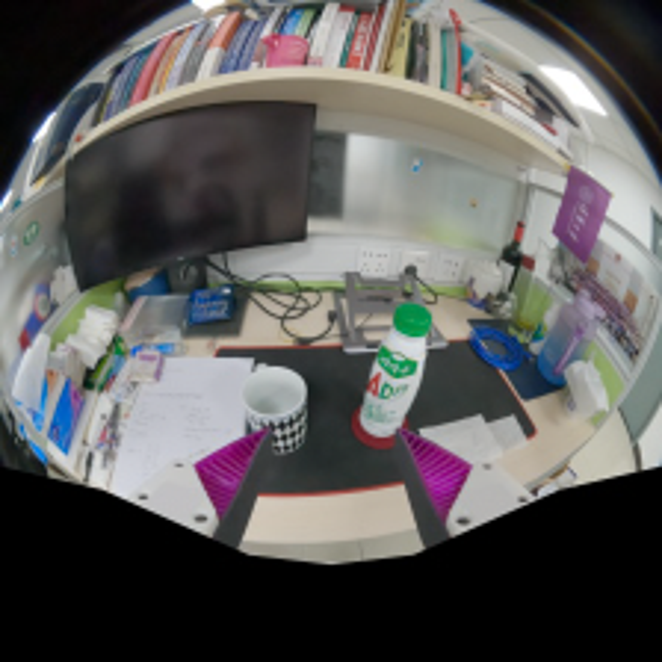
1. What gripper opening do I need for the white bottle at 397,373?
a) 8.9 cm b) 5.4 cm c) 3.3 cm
b
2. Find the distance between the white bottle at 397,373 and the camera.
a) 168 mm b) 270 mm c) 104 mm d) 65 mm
b
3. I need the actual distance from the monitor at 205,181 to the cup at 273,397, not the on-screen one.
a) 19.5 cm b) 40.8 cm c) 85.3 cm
b
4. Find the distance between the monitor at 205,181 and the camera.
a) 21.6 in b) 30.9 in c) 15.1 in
c
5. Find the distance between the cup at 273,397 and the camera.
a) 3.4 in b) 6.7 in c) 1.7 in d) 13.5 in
d
